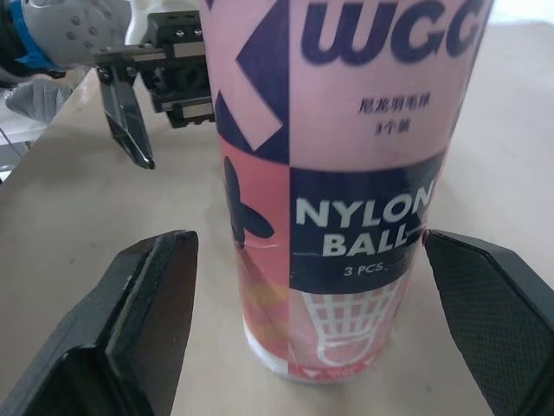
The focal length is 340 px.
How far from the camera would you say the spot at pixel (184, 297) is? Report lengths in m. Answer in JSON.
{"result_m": 0.085}

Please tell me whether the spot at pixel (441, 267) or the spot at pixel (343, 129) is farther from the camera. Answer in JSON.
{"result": "spot at pixel (441, 267)"}

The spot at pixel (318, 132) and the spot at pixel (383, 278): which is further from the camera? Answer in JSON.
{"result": "spot at pixel (383, 278)"}

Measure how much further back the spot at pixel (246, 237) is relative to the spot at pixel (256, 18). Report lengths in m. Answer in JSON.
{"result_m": 0.032}

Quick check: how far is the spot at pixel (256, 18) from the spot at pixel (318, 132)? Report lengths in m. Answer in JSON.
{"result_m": 0.023}

